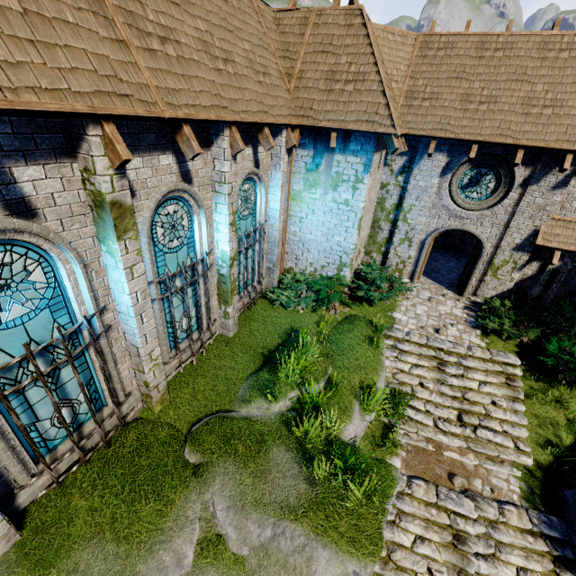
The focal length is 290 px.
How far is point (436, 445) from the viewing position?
8.75m

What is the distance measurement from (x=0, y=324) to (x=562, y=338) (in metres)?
14.6

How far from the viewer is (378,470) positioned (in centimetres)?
575

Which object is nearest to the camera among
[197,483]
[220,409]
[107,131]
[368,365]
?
[107,131]

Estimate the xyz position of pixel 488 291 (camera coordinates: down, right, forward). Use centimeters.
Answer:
(13, 827, 1190)

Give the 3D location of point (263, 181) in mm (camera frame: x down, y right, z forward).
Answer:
(-3263, -757, 8812)

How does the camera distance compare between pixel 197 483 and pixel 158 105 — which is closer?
pixel 158 105

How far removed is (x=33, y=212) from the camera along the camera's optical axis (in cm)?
374

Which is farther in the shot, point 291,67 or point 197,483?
point 291,67

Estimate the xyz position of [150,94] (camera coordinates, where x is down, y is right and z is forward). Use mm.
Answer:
(-2938, -2089, 4383)

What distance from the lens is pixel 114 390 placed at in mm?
5770

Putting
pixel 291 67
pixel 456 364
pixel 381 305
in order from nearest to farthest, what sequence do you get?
pixel 291 67 → pixel 456 364 → pixel 381 305

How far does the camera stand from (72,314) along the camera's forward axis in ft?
15.3

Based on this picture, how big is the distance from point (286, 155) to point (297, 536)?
369 inches

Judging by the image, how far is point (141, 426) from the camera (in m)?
6.36

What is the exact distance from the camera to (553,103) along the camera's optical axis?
9117 mm

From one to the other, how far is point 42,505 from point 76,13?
7.28m

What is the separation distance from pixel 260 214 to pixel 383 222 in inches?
235

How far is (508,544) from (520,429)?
10.0ft

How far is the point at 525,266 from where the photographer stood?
11156mm

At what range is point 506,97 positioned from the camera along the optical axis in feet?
31.3

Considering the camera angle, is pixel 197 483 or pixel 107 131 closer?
pixel 107 131

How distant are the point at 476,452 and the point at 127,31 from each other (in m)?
12.6
